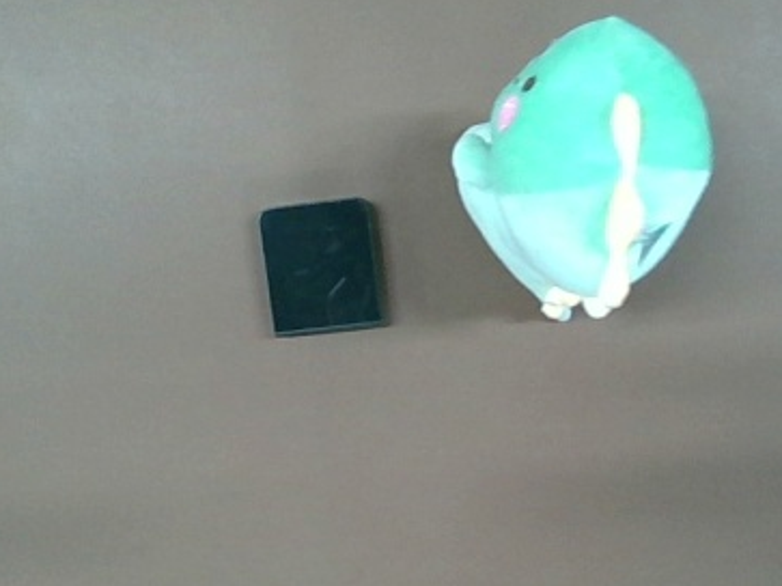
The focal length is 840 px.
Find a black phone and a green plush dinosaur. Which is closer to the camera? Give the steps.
Black phone: pixel (322, 268), depth ≈ 54.2 cm
Green plush dinosaur: pixel (587, 162), depth ≈ 36.7 cm
Compare the depths: 36.7 < 54.2
Closer to the camera: green plush dinosaur
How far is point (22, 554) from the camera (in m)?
0.59
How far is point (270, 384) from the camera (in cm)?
56.7
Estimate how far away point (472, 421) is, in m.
0.57
